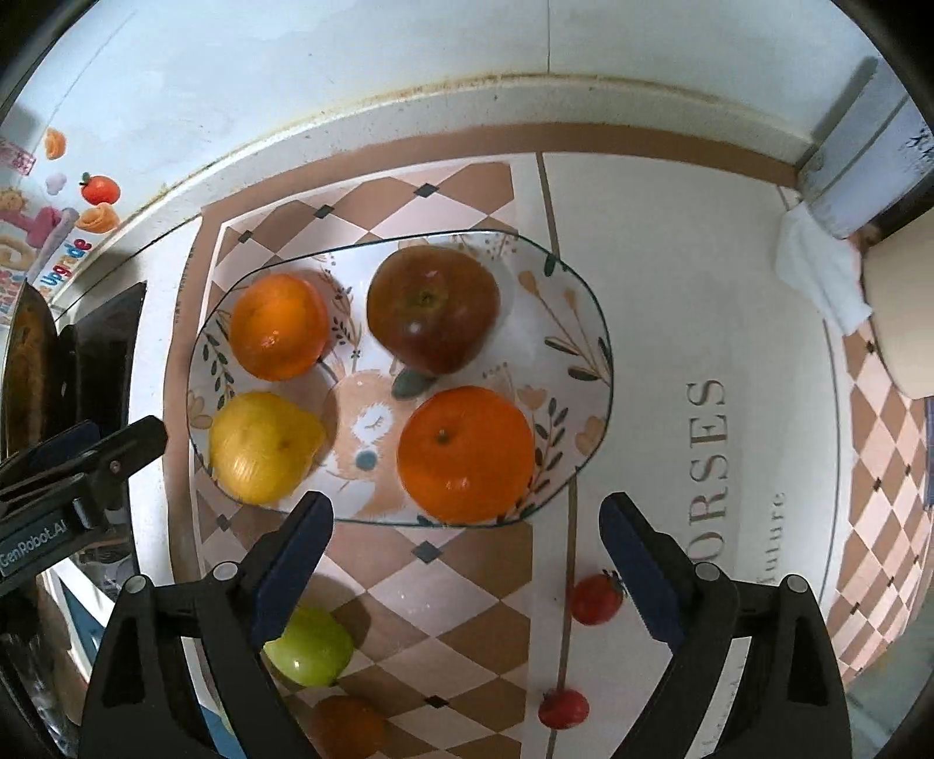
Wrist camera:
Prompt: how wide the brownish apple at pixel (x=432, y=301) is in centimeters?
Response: 5.8cm

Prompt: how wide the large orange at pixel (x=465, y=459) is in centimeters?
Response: 5.9cm

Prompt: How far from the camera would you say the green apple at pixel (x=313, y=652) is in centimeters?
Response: 15.5cm

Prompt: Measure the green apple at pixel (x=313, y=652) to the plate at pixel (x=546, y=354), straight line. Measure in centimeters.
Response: 21.7cm

